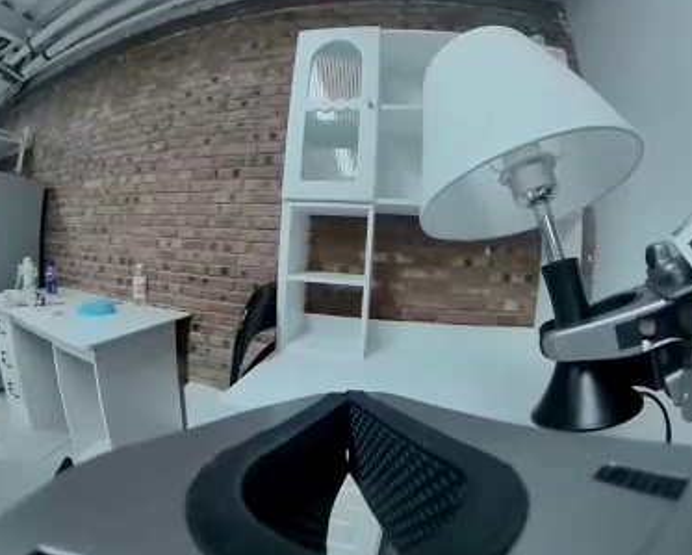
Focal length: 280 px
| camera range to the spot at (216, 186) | 1205 mm |
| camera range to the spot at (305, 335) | 1056 mm |
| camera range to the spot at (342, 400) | 103 mm |
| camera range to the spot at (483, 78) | 176 mm |
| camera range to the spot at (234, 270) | 1231 mm |
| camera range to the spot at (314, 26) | 1064 mm |
